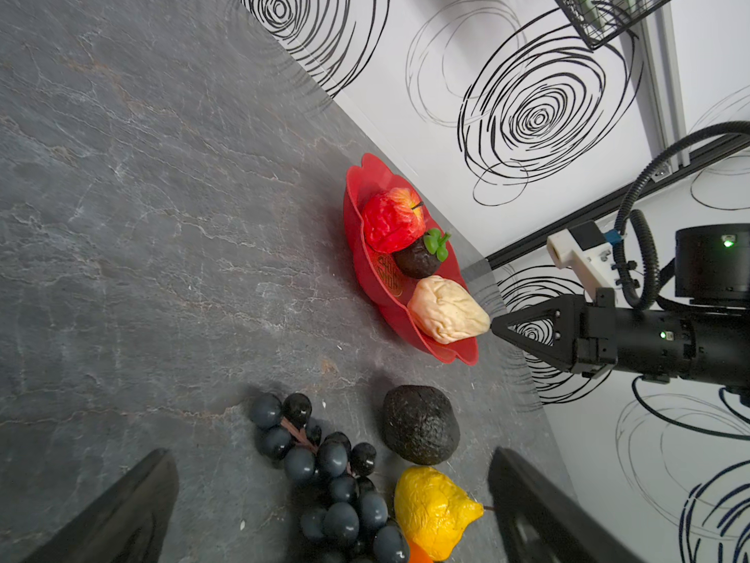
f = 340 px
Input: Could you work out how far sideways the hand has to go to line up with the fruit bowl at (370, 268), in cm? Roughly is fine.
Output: Roughly 3 centimetres right for the fruit bowl at (370, 268).
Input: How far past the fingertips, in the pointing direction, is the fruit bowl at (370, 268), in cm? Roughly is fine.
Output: Still 20 centimetres.
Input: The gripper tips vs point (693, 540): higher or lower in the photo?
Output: In the photo, the gripper tips appear higher than point (693, 540).
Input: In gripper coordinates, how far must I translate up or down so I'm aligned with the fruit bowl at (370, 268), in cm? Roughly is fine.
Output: The up/down move of the end effector in its own frame that lines it up with the fruit bowl at (370, 268) is 5 centimetres down.
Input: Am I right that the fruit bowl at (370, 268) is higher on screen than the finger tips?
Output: Yes.
